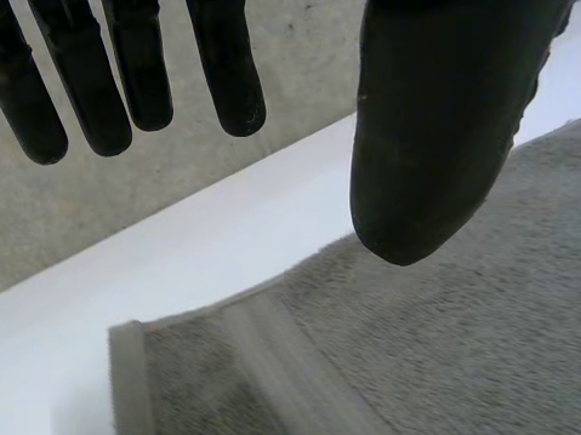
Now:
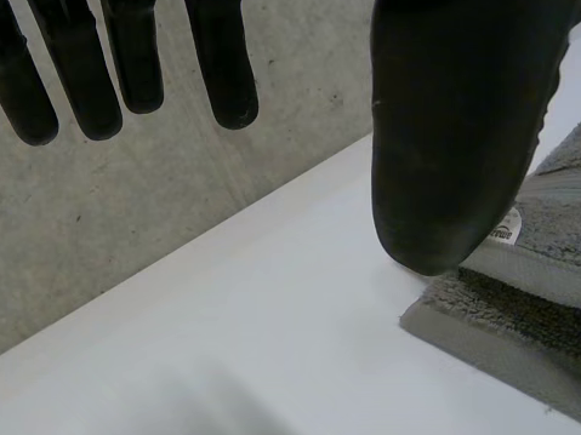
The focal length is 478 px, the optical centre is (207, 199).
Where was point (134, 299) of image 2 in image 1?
[157, 237]
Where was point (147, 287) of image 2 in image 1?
[171, 226]
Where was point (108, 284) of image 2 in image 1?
[130, 220]
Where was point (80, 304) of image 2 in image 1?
[102, 238]
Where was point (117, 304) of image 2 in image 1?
[140, 241]
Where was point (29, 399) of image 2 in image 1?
[57, 323]
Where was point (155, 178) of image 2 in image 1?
[183, 119]
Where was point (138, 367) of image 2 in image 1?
[168, 302]
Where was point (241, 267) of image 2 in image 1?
[269, 213]
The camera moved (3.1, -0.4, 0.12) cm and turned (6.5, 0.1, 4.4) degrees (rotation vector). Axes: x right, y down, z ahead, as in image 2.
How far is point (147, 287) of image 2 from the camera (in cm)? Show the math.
Same point in image 1: (171, 226)
Lens distortion: small
Without the rotation = (171, 226) rotated by (-6.5, -0.1, -4.4) degrees = (174, 284)
Disparity in x = 174 − 147 = 27 px
Pixels from centre = 174 − 207 = -33 px
Depth = (focal length × move right − pixels from centre × move ahead) ÷ disparity = (478 × 3.1 − (-33) × 0.12) ÷ 27 = (1481.8 − (-3.96)) ÷ 27 = 1485.76 ÷ 27 = 55.0 cm
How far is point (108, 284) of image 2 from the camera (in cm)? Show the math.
Same point in image 1: (130, 220)
Lens distortion: small
Without the rotation = (130, 220) rotated by (-6.5, -0.1, -4.4) degrees = (132, 281)
Disparity in x = 132 − 108 = 24 px
Pixels from centre = 132 − 207 = -75 px
Depth = (focal length × move right − pixels from centre × move ahead) ÷ disparity = (478 × 3.1 − (-75) × 0.12) ÷ 24 = (1481.8 − (-9)) ÷ 24 = 1490.8 ÷ 24 = 62.1 cm
